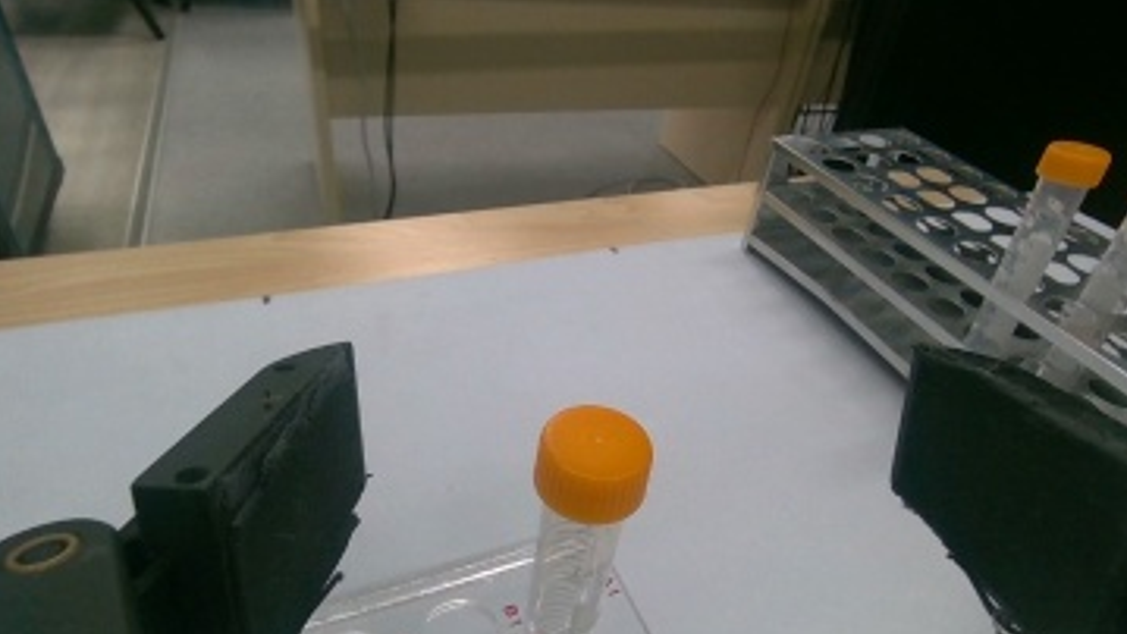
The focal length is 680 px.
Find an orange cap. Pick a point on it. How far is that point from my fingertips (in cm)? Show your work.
Where the fingertips would meet: pixel (619, 382), depth ≈ 11.2 cm
Orange cap: pixel (594, 456), depth ≈ 12.1 cm
Ahead = object depth - fingertip depth = 12.1 - 11.2 = 0.9 cm
Right of the fingertips ≈ -0.3 cm
Down from the fingertips ≈ 1.3 cm
Straight-line distance = √(ahead² + right² + down²) = √(0.9² + (-0.3)² + 1.3²) = 1.6 cm
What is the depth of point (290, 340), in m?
0.323
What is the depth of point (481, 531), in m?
0.250
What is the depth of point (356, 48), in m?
1.348
